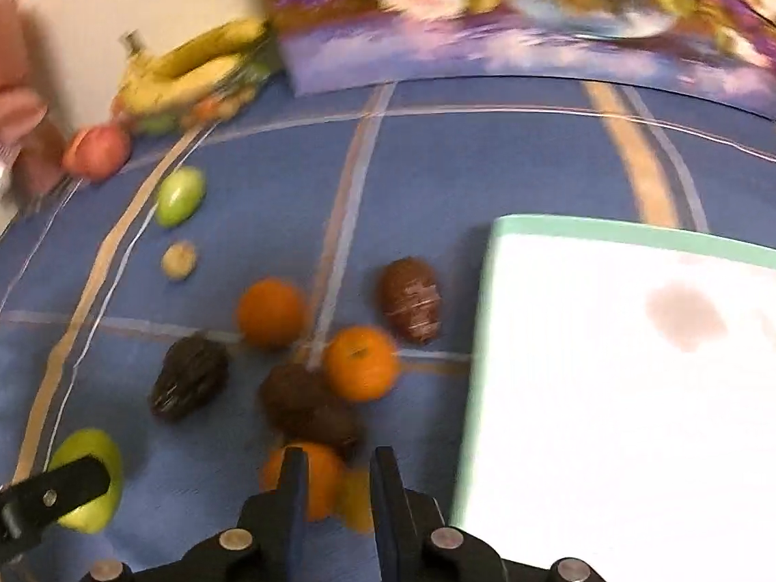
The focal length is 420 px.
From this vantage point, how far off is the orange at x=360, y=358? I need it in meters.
Looks like 0.185 m.
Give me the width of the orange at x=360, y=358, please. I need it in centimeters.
About 3.3 cm, judging by the image.
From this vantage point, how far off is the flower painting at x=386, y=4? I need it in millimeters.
About 279 mm from the camera.
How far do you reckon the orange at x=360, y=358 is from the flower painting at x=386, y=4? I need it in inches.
About 13.0 in, straight-line.
